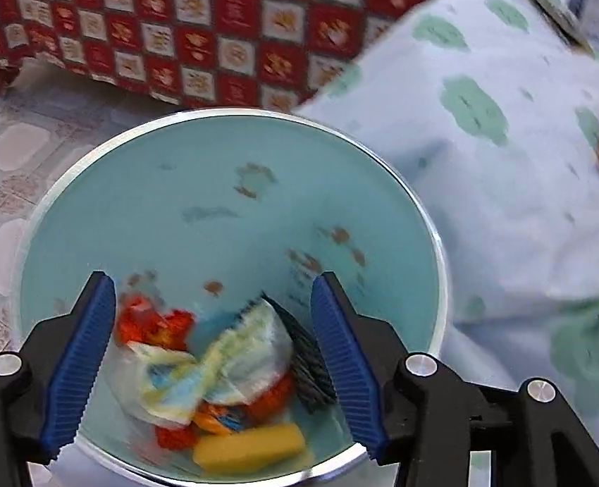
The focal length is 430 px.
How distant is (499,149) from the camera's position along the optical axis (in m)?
0.24

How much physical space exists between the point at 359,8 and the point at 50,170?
0.89 metres

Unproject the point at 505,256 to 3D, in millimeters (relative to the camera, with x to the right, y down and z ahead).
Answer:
(109, 10, 211)

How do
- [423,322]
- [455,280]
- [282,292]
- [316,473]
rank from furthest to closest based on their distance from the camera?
[282,292] > [455,280] > [423,322] > [316,473]

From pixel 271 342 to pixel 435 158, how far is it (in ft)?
0.61

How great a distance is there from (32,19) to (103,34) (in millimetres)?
272

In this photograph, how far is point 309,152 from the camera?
0.916 ft

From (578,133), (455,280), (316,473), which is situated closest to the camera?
(316,473)

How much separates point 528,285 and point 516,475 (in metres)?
0.16

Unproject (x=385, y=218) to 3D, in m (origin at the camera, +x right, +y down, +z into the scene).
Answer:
(0.052, -0.014, 0.260)

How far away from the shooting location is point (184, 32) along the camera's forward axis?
802 mm

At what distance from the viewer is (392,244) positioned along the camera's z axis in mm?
258

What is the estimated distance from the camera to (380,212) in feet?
0.86

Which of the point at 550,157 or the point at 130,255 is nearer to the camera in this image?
the point at 550,157

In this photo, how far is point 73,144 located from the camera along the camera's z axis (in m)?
1.08

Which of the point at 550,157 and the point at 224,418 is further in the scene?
the point at 224,418

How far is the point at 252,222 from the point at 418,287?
0.15 meters

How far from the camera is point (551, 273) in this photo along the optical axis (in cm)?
19.6

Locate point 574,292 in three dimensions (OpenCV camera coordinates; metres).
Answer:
(0.140, 0.030, 0.187)

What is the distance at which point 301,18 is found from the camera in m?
0.70

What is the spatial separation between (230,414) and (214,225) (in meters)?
0.16

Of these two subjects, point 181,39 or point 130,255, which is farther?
point 181,39

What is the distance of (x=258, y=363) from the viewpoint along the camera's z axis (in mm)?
332
